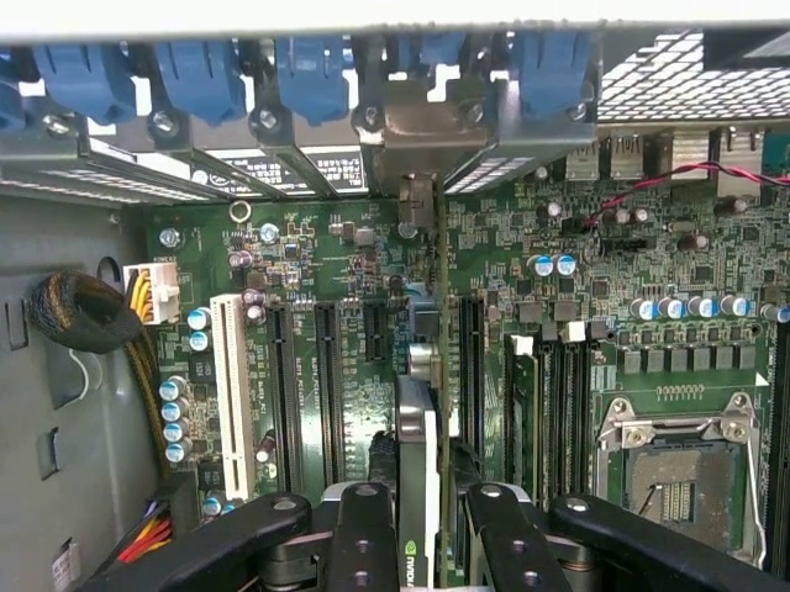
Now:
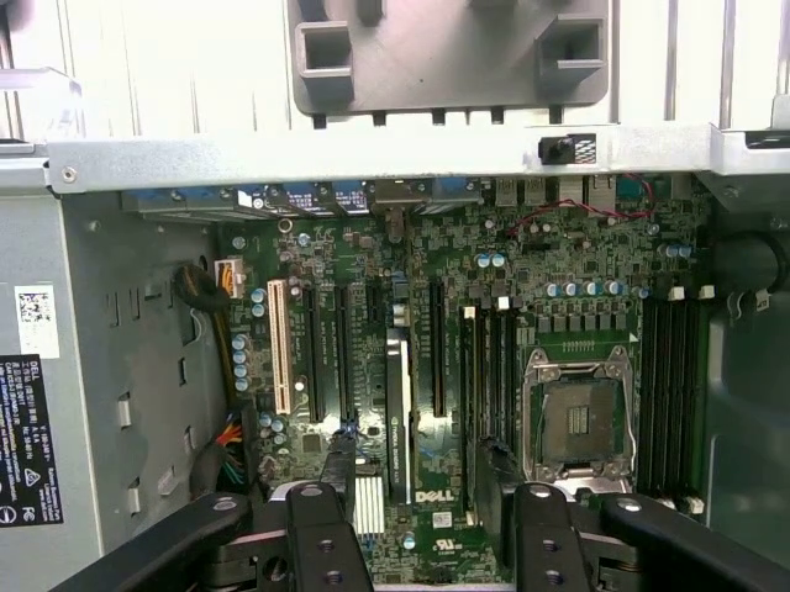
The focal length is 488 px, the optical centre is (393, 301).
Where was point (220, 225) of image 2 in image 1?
[144, 210]
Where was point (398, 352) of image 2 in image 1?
[417, 425]
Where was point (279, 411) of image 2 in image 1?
[230, 495]
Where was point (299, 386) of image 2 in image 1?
[262, 455]
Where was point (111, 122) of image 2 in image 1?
out of view
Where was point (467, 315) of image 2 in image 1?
[520, 349]
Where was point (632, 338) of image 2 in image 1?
[760, 381]
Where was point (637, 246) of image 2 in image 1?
[771, 243]
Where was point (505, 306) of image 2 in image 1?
[579, 336]
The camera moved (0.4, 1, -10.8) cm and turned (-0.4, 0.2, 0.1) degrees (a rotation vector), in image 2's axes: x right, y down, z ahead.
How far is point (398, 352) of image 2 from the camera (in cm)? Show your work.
Match in image 1: (417, 425)
Lens distortion: small
With the camera's turn undone = (417, 425) rotated by (0.4, -0.2, -0.1) degrees = (415, 421)
Parallax in y = 421 - 352 = 69 px
Pixels from centre = 421 - 301 = 120 px
Depth = (focal length * move down - pixels from centre * move ahead) / parallax = (488 * 1 - 120 * (-10.8)) / 69 = (488 - (-1296)) / 69 = 1784 / 69 = 25.9 cm
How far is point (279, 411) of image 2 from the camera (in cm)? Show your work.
Match in image 1: (230, 495)
Lens distortion: small
With the camera's turn undone = (230, 495) rotated by (0.4, -0.2, -0.1) degrees = (229, 492)
Parallax in y = 492 - 411 = 81 px
Pixels from centre = 492 - 301 = 191 px
Depth = (focal length * move down - pixels from centre * move ahead) / parallax = (488 * 1 - 191 * (-10.8)) / 81 = (488 - (-2062.8)) / 81 = 2550.8 / 81 = 31.5 cm
